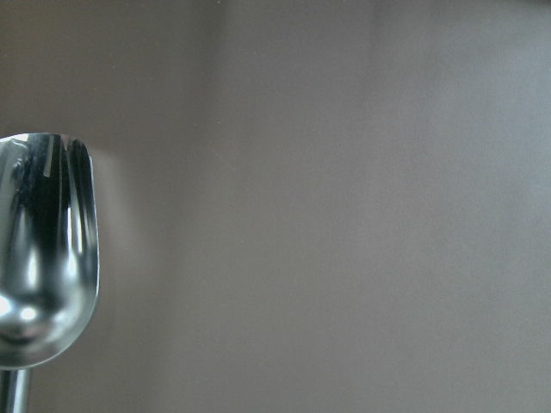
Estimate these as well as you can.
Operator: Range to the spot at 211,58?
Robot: ~26.6 cm
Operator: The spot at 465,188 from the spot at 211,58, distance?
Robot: ~19.9 cm
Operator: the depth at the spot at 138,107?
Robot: ~26.7 cm
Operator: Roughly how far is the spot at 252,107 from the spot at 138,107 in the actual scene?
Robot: ~7.7 cm
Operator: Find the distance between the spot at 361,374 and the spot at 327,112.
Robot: ~19.3 cm
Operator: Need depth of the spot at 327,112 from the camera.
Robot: ~27.4 cm
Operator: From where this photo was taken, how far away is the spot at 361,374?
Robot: ~29.4 cm
